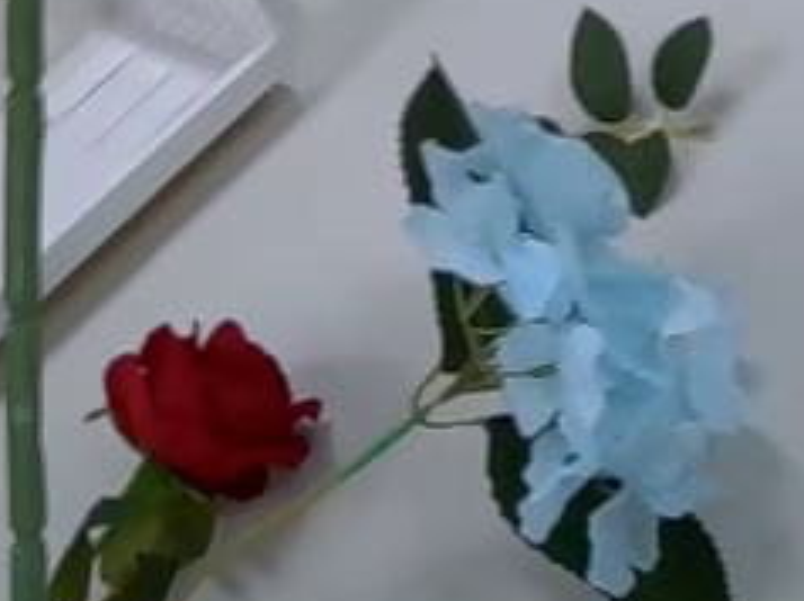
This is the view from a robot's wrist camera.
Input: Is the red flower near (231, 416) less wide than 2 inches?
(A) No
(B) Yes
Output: (A)
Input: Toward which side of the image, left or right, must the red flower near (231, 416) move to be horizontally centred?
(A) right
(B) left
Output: (A)
